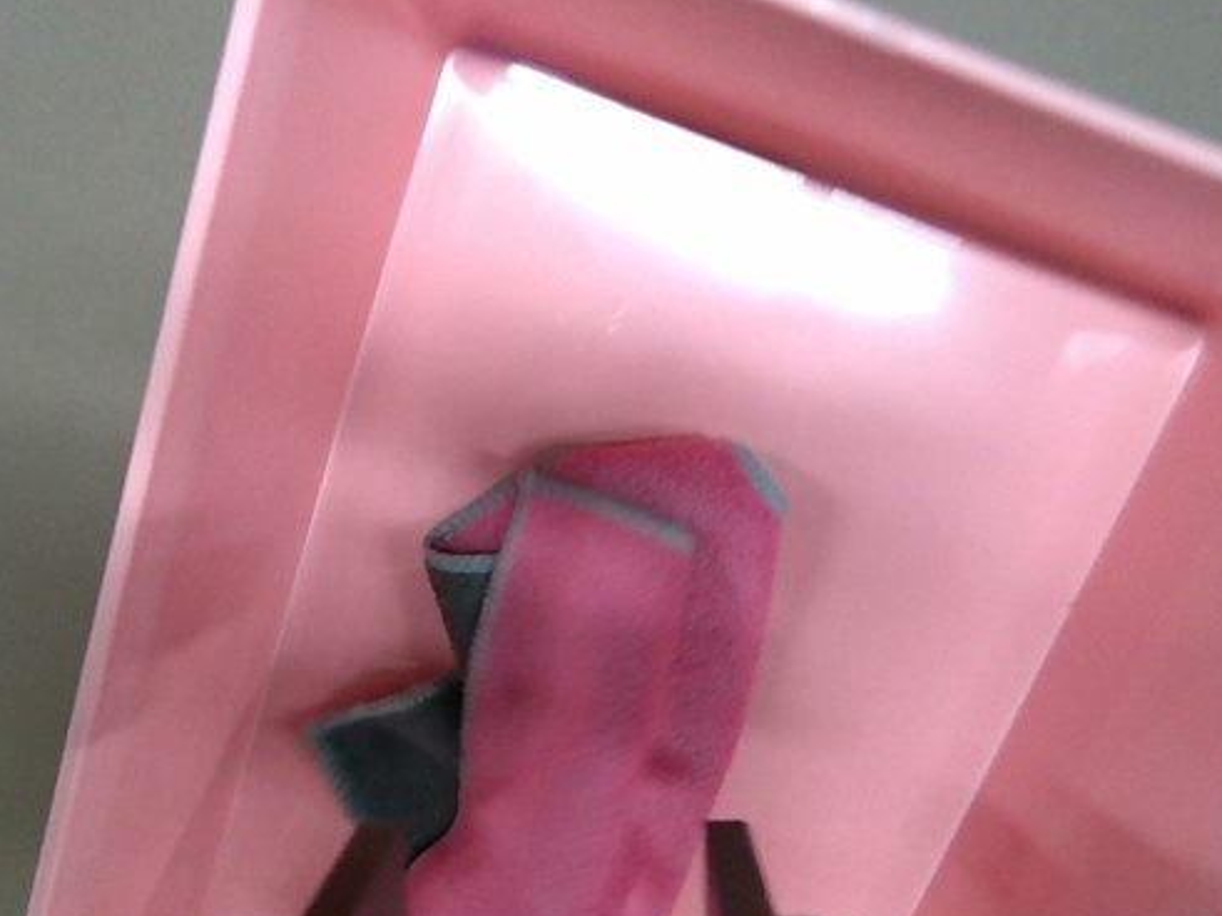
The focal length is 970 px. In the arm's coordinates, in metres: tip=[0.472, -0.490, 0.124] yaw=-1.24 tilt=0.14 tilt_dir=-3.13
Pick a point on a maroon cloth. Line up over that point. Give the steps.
Maroon cloth: pixel (591, 735)
Spot straight below the gripper: (591, 641)
Error right in the picture ≈ -0.001 m
Error up in the picture ≈ -0.027 m
Picture right, in the arm's axes = (cos(yaw), sin(yaw)) = (cos(-1.24), sin(-1.24)) = (0.325, -0.946)
Picture up, in the arm's axes = (-sin(yaw), cos(yaw)) = (0.946, 0.325)
Move = error right × picture right + error up × picture up = -0.001 × (0.325, -0.946) + (-0.027) × (0.946, 0.325) = (-0.026, -0.008) m
Goal = tip + move = (0.472, -0.490) + (-0.026, -0.008) = (0.446, -0.498) m
Distance to move = √((-0.026)² + (-0.008)²) = 0.027 m
Lined up before moving (within 0.02 m)? 0.027 ≥ 0.02, so no
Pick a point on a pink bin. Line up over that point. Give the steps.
Pink bin: pixel (240, 411)
Spot straight below the gripper: (591, 641)
Error right in the picture ≈ -0.073 m
Error up in the picture ≈ 0.068 m
Picture right, in the arm's axes = (cos(yaw), sin(yaw)) = (cos(-1.24), sin(-1.24)) = (0.325, -0.946)
Picture up, in the arm's axes = (-sin(yaw), cos(yaw)) = (0.946, 0.325)
Move = error right × picture right + error up × picture up = -0.073 × (0.325, -0.946) + 0.068 × (0.946, 0.325) = (0.041, 0.091) m
Goal = tip + move = (0.472, -0.490) + (0.041, 0.091) = (0.513, -0.399) m
Distance to move = √(0.041² + 0.091²) = 0.100 m
Lined up before moving (within 0.02 m)? 0.100 ≥ 0.02, so no
